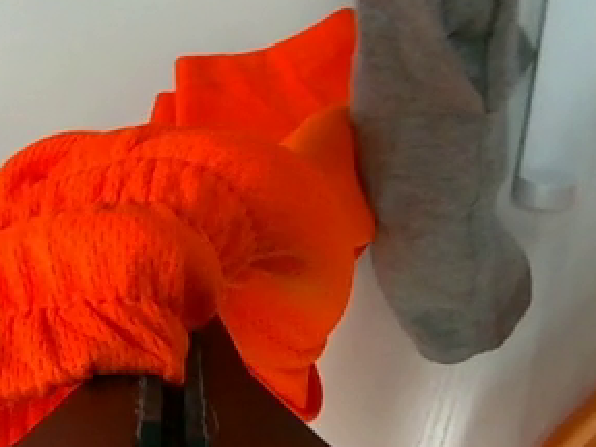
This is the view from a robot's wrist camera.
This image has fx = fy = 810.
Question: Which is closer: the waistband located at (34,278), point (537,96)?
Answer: The waistband located at (34,278)

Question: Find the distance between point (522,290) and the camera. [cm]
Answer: 43.3 cm

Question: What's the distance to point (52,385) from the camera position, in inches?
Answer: 4.4 in

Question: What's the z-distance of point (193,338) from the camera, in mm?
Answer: 123 mm

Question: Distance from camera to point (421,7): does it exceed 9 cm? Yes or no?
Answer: Yes

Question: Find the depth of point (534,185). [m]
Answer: 0.453 m

